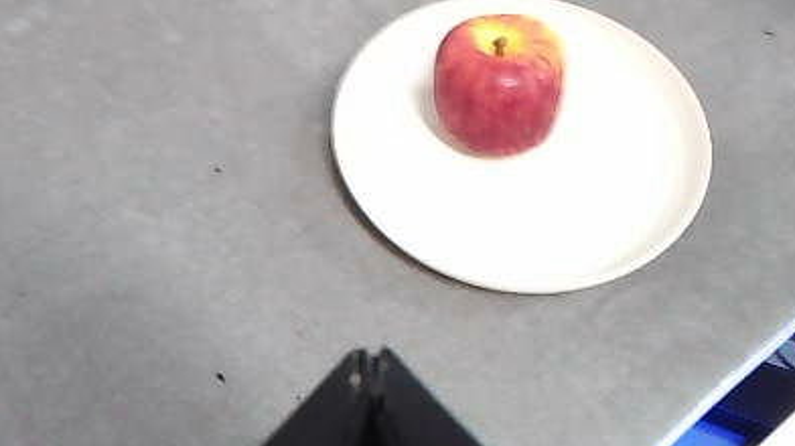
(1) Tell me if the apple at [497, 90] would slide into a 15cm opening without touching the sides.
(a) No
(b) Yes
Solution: (b) Yes
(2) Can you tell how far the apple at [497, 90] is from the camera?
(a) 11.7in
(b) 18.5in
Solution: (b) 18.5in
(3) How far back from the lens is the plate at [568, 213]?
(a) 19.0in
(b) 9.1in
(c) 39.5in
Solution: (a) 19.0in
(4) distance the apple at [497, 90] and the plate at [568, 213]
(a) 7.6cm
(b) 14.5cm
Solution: (a) 7.6cm
